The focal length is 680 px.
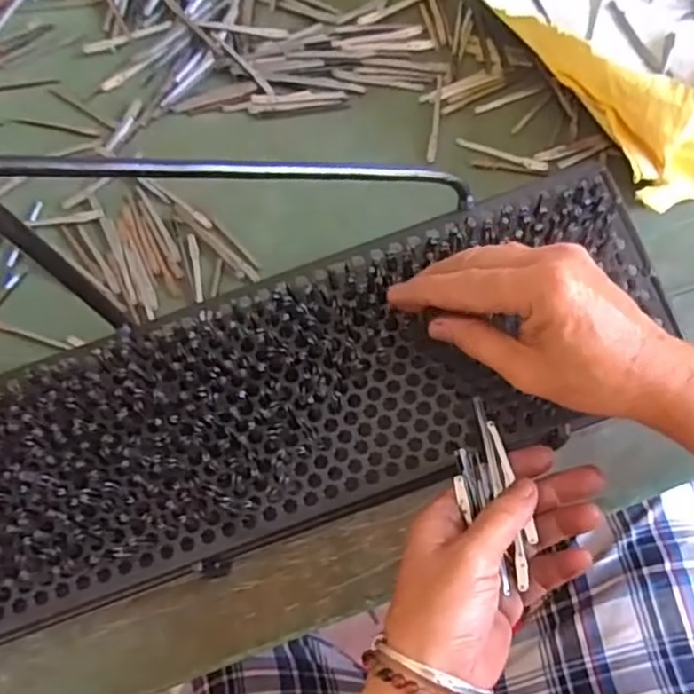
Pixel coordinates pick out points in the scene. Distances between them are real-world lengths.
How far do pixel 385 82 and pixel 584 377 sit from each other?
316mm

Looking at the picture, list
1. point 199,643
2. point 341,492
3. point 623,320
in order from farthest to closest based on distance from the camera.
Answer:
point 199,643 → point 341,492 → point 623,320

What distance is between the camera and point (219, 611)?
0.418m

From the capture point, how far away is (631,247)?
1.292 feet

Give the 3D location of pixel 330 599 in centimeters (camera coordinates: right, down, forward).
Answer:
(-0.9, 16.0, 41.0)

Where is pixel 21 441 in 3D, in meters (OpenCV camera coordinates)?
(-0.176, 0.055, 0.388)

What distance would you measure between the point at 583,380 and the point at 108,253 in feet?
1.151

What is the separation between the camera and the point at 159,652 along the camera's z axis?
1.347 feet

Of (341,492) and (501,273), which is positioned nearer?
(501,273)

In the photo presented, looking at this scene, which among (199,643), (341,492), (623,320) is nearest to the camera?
(623,320)

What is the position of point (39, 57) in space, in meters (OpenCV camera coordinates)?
(-0.227, -0.212, 0.573)

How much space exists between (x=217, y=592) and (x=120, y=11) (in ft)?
1.445

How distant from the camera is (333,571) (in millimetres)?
417

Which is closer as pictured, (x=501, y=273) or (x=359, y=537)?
(x=501, y=273)

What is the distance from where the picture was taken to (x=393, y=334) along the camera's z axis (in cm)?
39.1

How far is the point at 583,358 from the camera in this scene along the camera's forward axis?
29.6 cm

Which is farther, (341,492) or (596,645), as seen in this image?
(596,645)

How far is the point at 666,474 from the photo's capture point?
0.418m

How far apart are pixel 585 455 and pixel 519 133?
238 mm

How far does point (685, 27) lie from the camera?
508 mm

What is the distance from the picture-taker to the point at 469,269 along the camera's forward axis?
321 millimetres

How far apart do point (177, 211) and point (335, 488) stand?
250mm

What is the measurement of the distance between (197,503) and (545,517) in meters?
0.187
